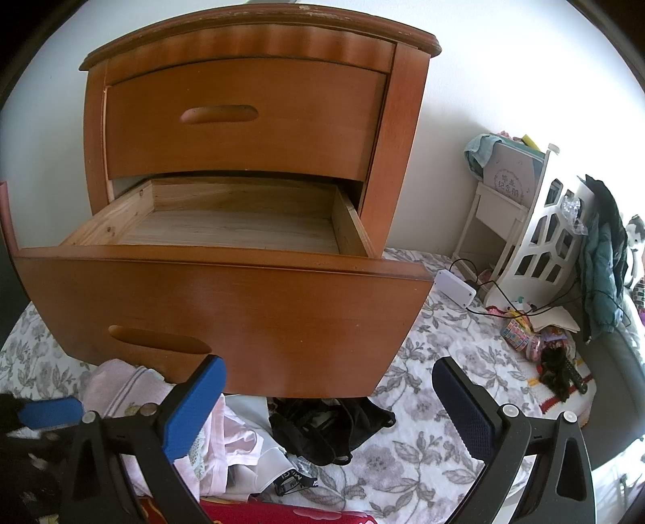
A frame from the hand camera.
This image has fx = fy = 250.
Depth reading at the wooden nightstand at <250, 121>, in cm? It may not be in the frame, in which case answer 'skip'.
23.0 cm
